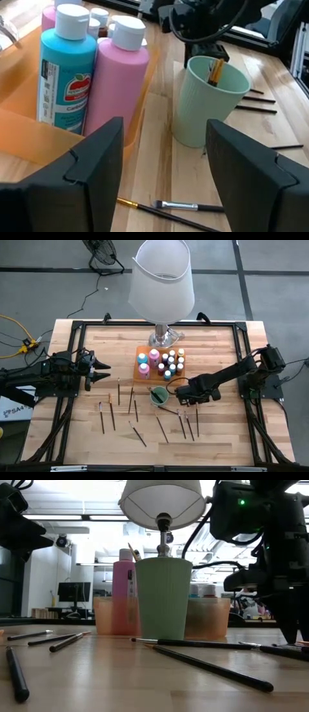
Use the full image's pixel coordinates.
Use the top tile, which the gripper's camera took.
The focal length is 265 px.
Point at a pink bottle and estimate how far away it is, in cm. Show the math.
Pixel: (120, 73)
Edge pixels: (94, 73), (143, 82)
Apparent size = sqrt((143 - 94)^2 + (82 - 73)^2) = 50 px
Physical size: about 4.7 cm
Distance = focal length * physical size / apparent size = 265 * 4.7 / 50 = 24.9 cm
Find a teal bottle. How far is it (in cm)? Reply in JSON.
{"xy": [68, 69], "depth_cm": 22.7}
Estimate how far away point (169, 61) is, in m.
0.560
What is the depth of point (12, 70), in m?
0.348
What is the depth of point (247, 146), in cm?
7.9
